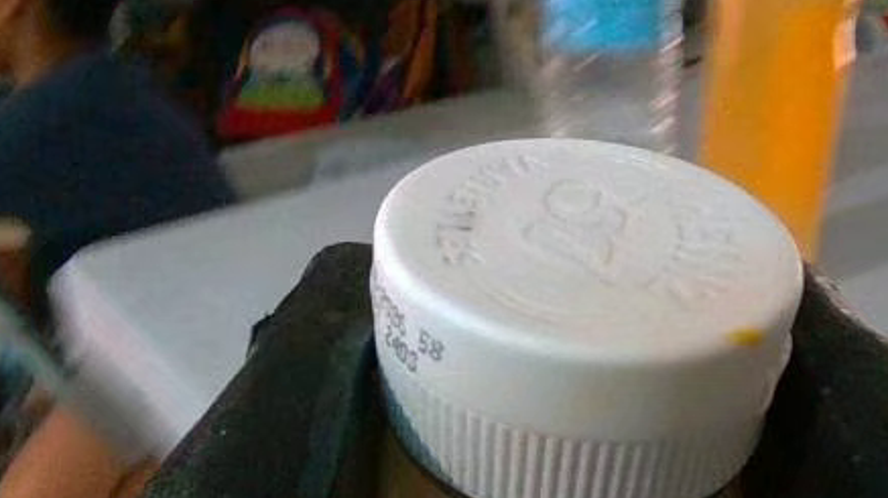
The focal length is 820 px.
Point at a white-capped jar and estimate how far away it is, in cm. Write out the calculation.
Pixel: (588, 299)
Edge pixels: (389, 440), (753, 448)
Size in pixels = √((753 − 389)² + (448 − 440)²) = 364 px
Physical size ≈ 3.0 cm
Distance = focal length × physical size ÷ size in pixels = 820 × 3.0 ÷ 364 = 6.8 cm
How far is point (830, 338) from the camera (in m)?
0.072
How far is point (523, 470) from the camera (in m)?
0.062
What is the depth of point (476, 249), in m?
0.067
